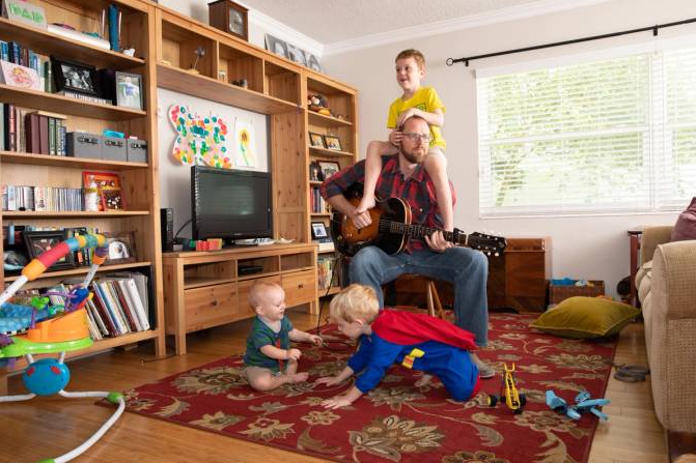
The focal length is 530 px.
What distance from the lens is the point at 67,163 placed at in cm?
265

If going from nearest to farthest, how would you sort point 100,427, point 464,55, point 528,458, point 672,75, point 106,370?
point 528,458
point 100,427
point 106,370
point 672,75
point 464,55

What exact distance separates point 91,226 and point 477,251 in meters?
2.10

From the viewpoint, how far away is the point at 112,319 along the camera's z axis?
8.75 ft

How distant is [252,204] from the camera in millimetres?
3783

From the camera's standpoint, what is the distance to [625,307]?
306cm

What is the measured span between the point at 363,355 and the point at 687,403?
40.9 inches

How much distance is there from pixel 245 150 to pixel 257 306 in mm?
2254

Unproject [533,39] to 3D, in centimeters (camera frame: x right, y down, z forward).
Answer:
(154, -159, 436)

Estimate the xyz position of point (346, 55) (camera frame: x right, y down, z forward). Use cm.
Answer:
(-1, -174, 520)

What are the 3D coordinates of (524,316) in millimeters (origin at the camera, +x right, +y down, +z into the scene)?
(1283, 619, 3826)

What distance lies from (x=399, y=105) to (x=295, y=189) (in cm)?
147

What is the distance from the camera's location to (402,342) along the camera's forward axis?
1.88m

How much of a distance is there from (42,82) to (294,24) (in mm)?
2594

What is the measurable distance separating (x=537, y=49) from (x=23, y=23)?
3656 millimetres

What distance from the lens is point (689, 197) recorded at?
3863 millimetres

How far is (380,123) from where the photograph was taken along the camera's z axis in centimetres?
504

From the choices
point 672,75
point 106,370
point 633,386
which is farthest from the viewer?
point 672,75

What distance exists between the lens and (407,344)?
6.19 feet

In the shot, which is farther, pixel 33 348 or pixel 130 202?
pixel 130 202

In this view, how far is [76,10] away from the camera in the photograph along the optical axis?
291cm

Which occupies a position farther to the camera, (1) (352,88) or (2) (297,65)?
(1) (352,88)

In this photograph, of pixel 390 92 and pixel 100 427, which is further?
pixel 390 92
